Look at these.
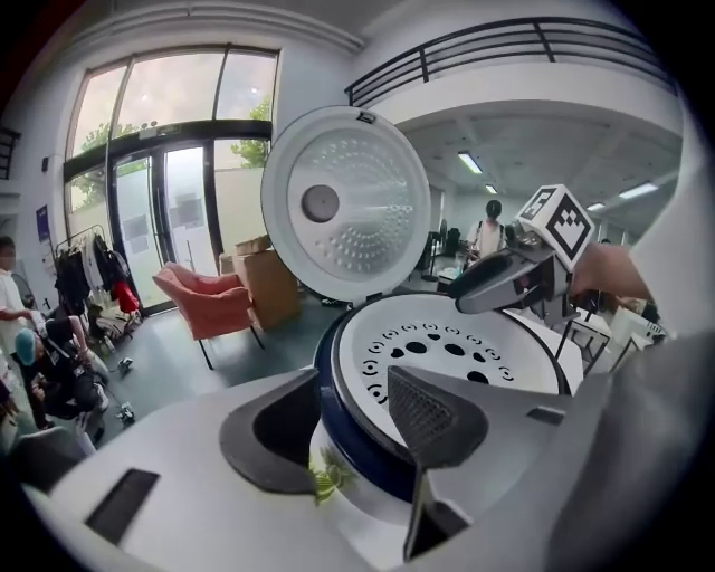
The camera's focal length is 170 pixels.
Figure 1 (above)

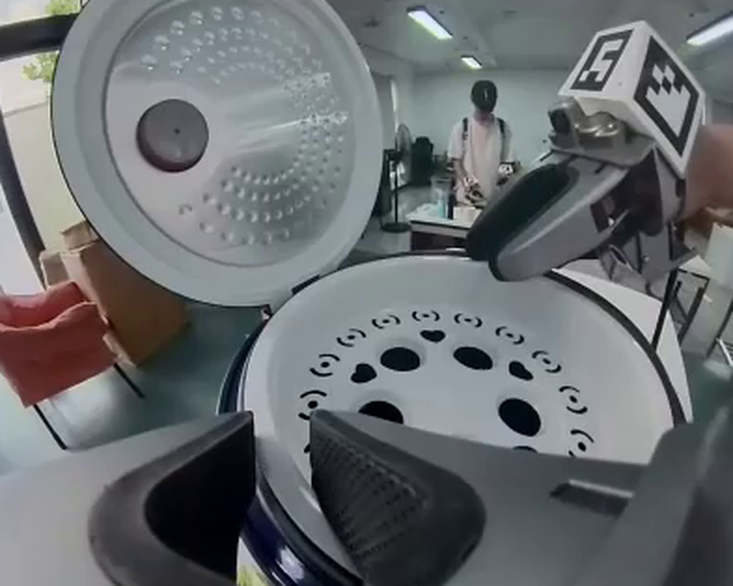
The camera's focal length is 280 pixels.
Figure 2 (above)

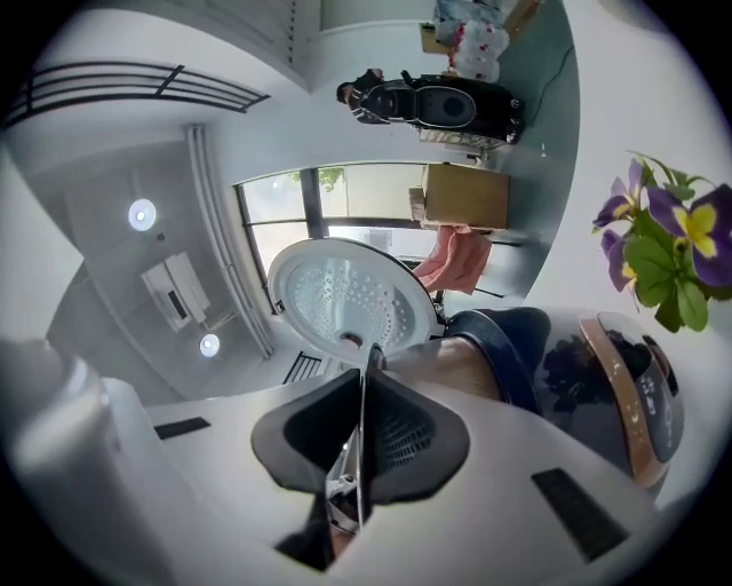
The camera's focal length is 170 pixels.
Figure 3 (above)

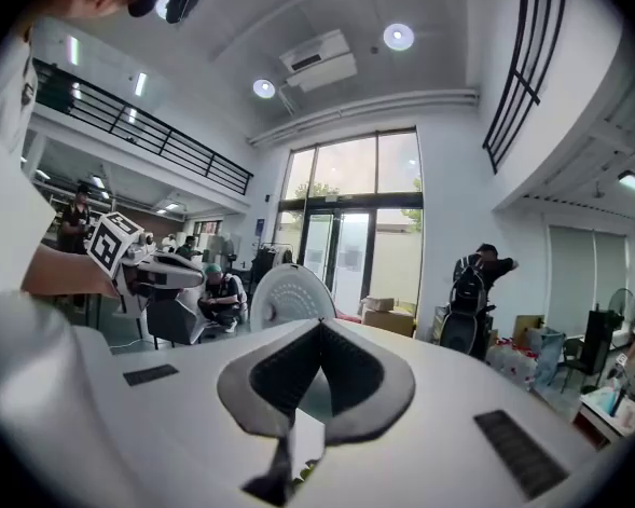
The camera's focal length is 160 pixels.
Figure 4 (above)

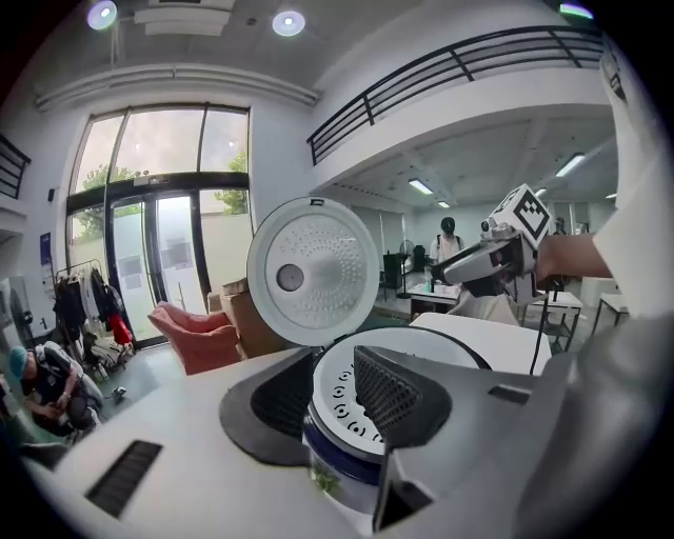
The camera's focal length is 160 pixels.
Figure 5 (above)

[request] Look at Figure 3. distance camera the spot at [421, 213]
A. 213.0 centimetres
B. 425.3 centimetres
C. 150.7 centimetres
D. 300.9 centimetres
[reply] C
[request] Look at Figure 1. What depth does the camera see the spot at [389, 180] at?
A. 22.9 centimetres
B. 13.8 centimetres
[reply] A
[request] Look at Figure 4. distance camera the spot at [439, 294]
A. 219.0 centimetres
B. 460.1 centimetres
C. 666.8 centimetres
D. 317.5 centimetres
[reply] A
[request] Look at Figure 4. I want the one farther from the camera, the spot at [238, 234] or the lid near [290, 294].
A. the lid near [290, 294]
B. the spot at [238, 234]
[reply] B
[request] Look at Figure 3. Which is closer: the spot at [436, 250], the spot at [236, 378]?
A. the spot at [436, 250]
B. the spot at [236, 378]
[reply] A
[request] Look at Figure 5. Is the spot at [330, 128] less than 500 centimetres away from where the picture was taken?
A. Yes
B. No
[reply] A
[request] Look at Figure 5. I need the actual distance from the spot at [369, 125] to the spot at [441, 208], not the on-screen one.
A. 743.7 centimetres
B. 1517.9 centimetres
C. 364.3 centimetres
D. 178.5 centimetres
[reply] C
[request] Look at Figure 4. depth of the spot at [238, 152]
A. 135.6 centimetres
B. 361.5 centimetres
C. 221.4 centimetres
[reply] B
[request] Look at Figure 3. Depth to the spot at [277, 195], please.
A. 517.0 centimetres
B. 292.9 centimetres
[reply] B
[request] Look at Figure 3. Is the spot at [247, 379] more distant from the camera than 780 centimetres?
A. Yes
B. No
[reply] B
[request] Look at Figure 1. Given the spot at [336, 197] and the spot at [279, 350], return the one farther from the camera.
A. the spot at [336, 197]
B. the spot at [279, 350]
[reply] B
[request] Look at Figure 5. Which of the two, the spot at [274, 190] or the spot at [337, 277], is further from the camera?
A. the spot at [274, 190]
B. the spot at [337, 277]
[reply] A
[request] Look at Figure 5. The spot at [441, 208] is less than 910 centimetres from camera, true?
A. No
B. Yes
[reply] B
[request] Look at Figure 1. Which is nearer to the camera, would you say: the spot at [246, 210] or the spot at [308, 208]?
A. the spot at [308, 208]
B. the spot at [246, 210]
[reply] A
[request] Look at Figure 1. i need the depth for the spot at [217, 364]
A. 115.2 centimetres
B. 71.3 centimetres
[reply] A
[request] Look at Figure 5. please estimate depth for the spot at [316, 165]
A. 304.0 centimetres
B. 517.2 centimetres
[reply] A
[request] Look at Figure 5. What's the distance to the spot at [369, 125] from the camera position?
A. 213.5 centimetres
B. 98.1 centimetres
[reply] A
